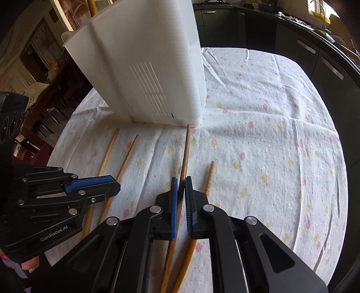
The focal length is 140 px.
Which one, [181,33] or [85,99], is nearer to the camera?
[181,33]

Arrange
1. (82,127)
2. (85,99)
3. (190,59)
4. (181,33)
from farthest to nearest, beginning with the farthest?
(85,99)
(82,127)
(190,59)
(181,33)

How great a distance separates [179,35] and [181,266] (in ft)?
0.641

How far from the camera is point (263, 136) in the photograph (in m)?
0.143

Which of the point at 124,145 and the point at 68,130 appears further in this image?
the point at 68,130

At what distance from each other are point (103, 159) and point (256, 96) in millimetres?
250

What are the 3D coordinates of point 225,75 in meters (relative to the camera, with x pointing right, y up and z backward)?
(0.085, 0.134, -0.218)

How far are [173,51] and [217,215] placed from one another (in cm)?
11.5

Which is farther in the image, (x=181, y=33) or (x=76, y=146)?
(x=76, y=146)

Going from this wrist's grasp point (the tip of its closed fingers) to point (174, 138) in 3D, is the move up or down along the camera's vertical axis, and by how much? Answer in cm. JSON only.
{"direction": "up", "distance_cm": 4.9}

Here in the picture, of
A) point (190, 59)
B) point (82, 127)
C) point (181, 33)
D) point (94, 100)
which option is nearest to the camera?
point (181, 33)

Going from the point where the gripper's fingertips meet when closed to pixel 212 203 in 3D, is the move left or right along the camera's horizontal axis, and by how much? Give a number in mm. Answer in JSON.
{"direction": "right", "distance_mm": 32}

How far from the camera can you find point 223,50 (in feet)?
0.905

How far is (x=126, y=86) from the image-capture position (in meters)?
0.133

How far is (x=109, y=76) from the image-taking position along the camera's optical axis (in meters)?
0.123

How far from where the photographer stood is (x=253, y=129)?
0.494 ft

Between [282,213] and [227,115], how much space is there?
0.448ft

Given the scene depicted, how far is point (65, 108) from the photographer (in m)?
2.124

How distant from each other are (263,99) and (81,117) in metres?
0.379

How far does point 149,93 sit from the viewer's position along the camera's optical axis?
13.5 cm

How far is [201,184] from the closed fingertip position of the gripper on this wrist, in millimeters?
23

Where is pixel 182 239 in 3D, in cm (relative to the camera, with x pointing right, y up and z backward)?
(0.4, -8.7, -11.4)

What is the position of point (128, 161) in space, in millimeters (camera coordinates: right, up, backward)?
(-66, -16, -171)

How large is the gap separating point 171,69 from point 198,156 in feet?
0.313

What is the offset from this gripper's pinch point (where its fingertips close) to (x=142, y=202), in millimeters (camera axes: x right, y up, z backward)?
(-42, -22, -12)

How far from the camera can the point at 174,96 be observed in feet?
0.428

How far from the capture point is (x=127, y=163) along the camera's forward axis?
0.170m
